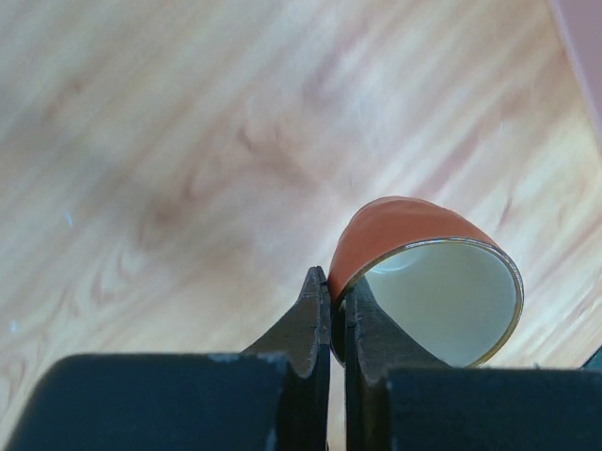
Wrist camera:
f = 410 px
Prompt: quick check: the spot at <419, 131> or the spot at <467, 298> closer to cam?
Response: the spot at <467, 298>

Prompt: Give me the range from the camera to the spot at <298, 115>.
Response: about 0.22 meters

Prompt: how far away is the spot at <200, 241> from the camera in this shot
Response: about 0.23 meters

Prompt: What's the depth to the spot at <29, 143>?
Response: about 0.20 meters

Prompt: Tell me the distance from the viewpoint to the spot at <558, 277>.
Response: about 0.31 meters

